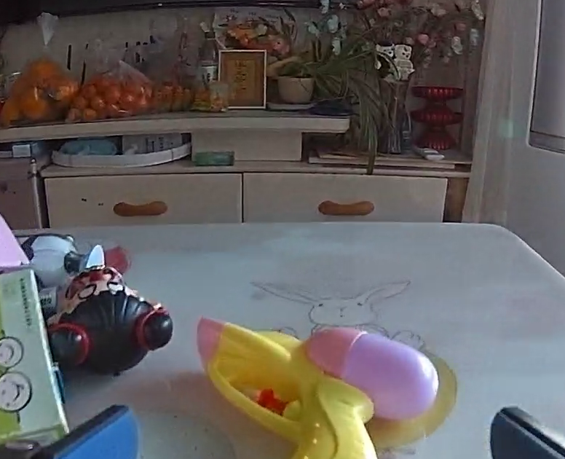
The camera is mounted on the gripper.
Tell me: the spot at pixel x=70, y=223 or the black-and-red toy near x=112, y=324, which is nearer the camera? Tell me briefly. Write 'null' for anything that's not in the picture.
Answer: The black-and-red toy near x=112, y=324, by the look of it.
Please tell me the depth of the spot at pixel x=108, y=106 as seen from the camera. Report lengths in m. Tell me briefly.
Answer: Roughly 1.23 m.
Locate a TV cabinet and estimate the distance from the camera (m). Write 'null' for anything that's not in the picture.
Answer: x=175, y=183, 1.29 m
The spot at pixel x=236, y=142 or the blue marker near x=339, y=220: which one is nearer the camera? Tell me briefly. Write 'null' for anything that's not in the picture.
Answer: null
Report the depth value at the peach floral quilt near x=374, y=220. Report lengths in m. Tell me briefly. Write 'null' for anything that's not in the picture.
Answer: null
